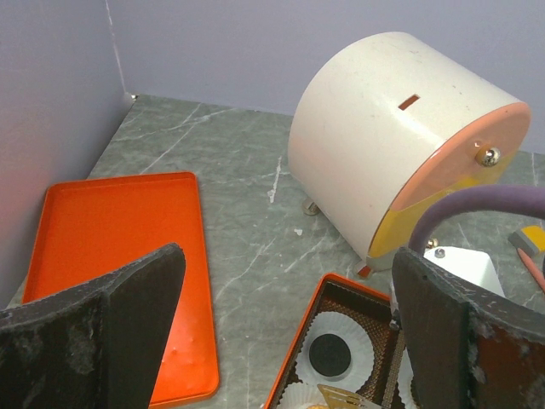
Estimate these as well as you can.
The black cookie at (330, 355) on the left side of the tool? No
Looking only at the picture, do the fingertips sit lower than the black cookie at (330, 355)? No.
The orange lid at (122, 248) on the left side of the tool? Yes
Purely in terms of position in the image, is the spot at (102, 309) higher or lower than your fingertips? In the image, the spot at (102, 309) appears lower than the fingertips.
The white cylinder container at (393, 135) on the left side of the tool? No
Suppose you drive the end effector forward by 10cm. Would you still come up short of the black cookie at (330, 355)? No
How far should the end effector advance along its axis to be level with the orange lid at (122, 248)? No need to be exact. 18cm or so.
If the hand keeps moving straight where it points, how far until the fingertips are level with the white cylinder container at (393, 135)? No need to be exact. Roughly 19cm.
